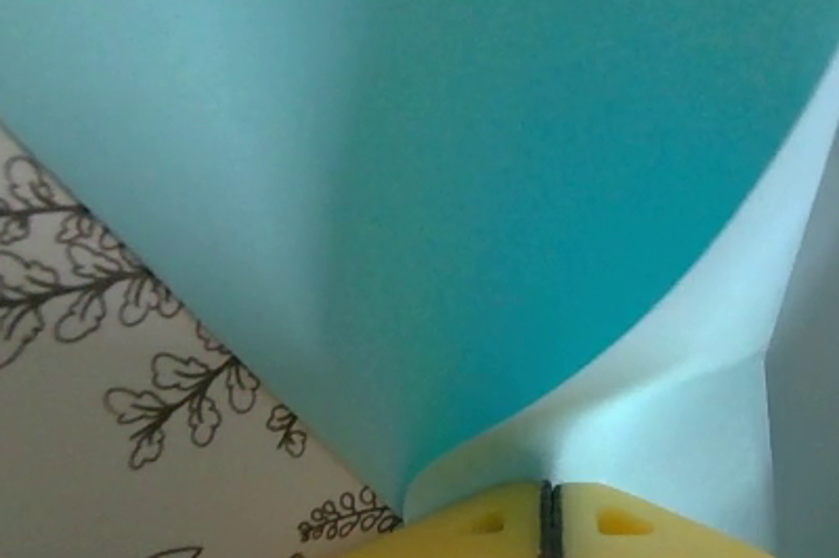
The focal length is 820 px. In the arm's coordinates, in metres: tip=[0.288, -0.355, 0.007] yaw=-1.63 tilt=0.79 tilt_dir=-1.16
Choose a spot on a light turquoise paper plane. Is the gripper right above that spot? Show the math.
Light turquoise paper plane: at (424, 43)
Going straight down, the gripper lands at: (533, 515)
Gap right in the image ≈ -0.017 m
Gap up in the image ≈ 0.052 m
Image right, in the arm's axes = (cos(yaw), sin(yaw)) = (cos(-1.63), sin(-1.63)) = (-0.059, -0.998)
Image up, in the arm's axes = (-sin(yaw), cos(yaw)) = (0.998, -0.059)
Move = gap right · image right + gap up · image up = -0.017 · (-0.059, -0.998) + 0.052 · (0.998, -0.059) = (0.053, 0.014) m
Goal = tip + move = (0.288, -0.355) + (0.053, 0.014) = (0.341, -0.341) m
Distance to move = √(0.053² + 0.014²) = 0.055 m
Lined up (within 0.02 m)? 0.055 ≥ 0.02, so no
